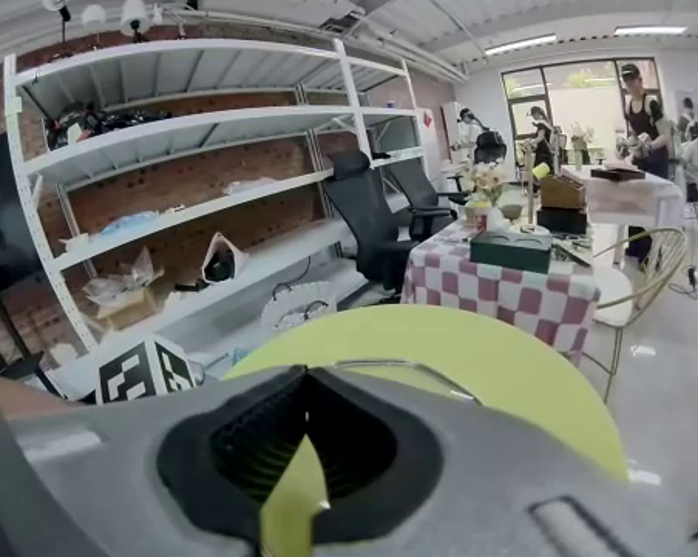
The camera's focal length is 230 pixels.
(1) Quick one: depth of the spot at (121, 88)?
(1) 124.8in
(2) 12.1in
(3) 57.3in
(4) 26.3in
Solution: 4
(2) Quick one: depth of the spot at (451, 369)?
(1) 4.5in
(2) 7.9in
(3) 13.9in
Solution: 3
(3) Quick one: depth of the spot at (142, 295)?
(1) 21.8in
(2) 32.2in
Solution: 2
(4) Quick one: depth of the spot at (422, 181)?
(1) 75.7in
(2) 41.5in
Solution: 1
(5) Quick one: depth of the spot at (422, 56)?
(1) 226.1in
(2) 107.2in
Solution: 2
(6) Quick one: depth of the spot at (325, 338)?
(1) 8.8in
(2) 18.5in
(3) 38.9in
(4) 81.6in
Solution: 2
